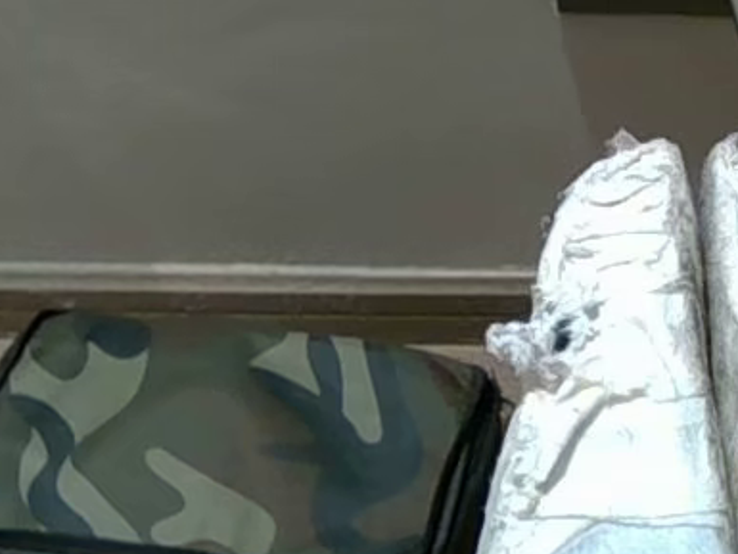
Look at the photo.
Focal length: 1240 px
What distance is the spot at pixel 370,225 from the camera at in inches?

40.4

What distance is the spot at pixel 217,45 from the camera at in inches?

36.8

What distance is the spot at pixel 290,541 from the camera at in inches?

28.8

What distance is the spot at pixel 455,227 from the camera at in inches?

39.9

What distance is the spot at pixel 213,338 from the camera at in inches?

33.3

